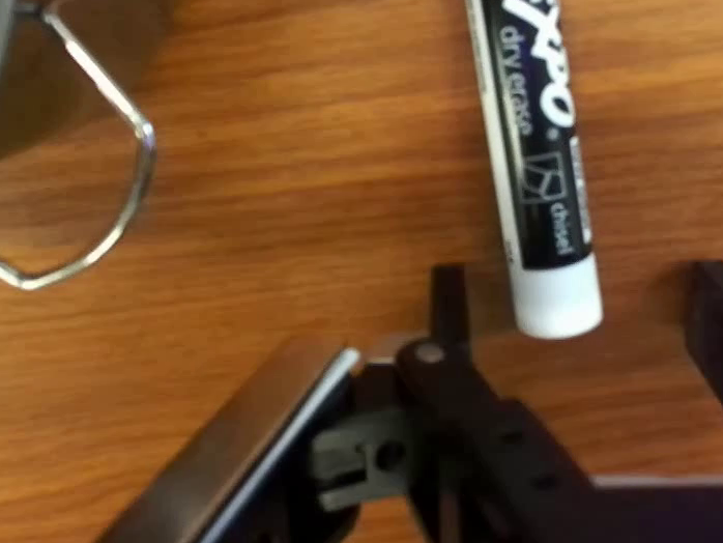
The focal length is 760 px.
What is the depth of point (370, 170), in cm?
16.9
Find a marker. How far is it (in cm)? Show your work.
Pixel: (533, 108)
Endpoints: (480, 97), (570, 84)
Span in pixels = sqrt((570 - 480)^2 + (97 - 84)^2) = 91 px
Real span ≈ 1.8 cm
Distance = focal length * real span / span in pixels = 760 * 1.8 / 91 = 15.0 cm
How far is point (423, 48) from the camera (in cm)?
16.2
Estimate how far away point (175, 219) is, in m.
0.173
